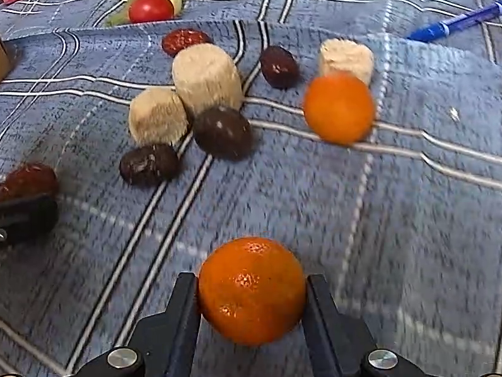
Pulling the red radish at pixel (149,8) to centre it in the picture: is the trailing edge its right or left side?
left
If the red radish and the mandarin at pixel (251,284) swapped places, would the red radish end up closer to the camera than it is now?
yes
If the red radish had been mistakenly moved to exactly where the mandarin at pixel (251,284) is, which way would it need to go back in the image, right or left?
left
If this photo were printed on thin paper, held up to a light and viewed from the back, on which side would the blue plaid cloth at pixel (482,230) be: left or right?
left
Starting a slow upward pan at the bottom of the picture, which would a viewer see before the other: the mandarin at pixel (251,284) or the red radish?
the mandarin
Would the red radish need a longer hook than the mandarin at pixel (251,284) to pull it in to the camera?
yes
